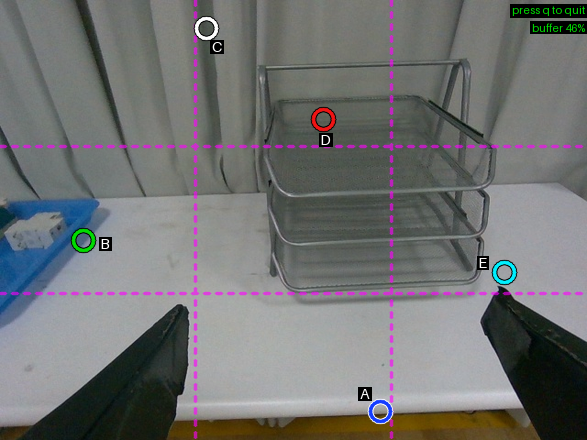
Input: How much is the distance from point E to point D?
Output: About 39.5 cm.
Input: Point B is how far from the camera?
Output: About 61.6 cm.
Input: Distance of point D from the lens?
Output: About 67.8 cm.
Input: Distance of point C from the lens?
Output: About 57.5 cm.
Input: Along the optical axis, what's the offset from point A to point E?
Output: About 15.8 cm.
